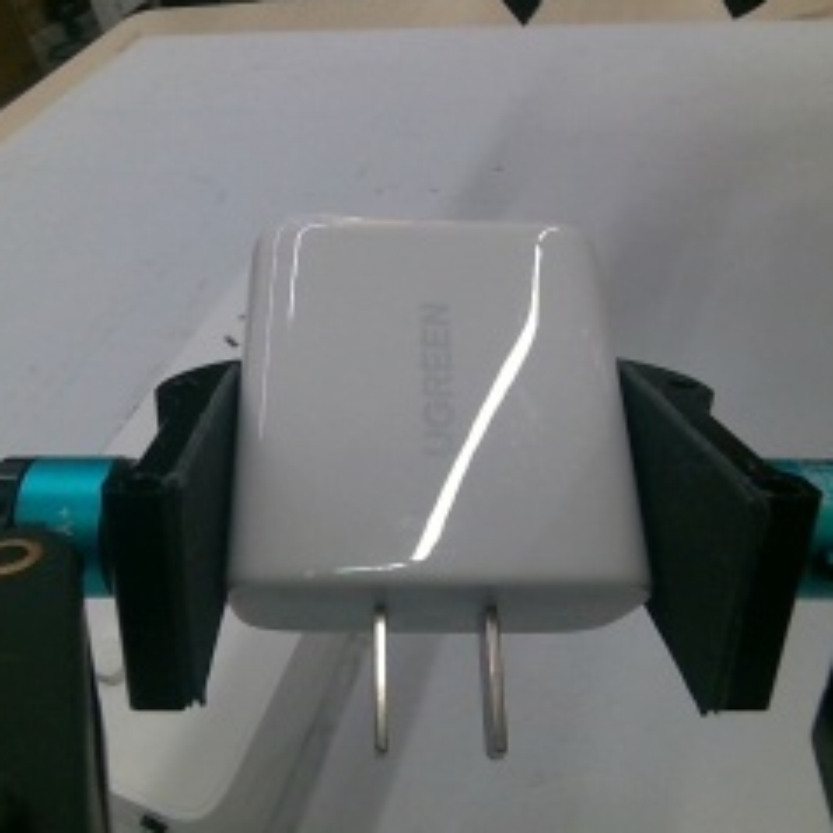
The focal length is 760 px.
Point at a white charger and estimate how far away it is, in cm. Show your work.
Position in the image: (435, 512)
Endpoints: (236, 479), (634, 495)
Apparent size = √((634 - 236)² + (495 - 479)²) = 398 px
Physical size ≈ 5.0 cm
Distance = focal length · physical size / apparent size = 760 · 5.0 / 398 = 9.5 cm
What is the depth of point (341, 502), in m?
0.092
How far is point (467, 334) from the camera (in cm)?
10.5
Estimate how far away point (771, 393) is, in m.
0.243
